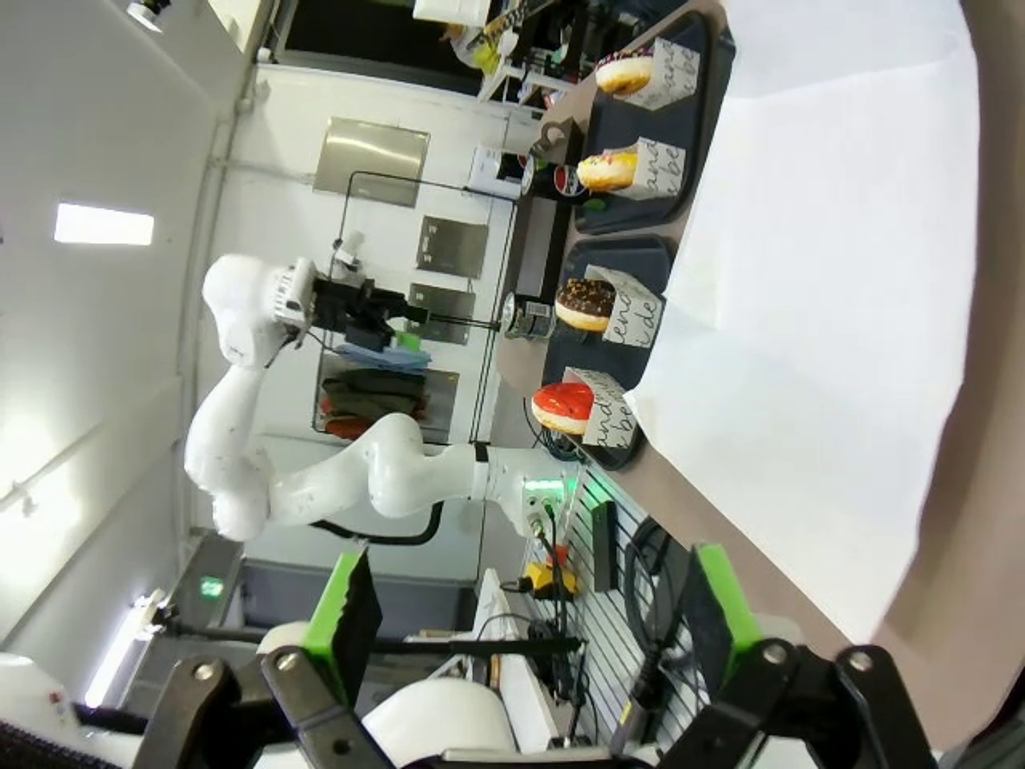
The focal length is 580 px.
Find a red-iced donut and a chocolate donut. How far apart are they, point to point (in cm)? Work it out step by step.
Red-iced donut: at (561, 404), depth ≈ 62.7 cm
Chocolate donut: at (585, 300), depth ≈ 60.5 cm
Difference in the image plane ≈ 11.3 cm
Depth difference = 62.7 - 60.5 = 2.2 cm
Distance = √(difference in the image plane² + depth difference²) = √(11.3² + 2.2²) = 11.5 cm
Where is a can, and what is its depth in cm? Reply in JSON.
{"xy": [529, 319], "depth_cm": 101.8}
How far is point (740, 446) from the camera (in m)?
0.406
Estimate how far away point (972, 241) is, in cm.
23.3
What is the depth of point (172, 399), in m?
3.486
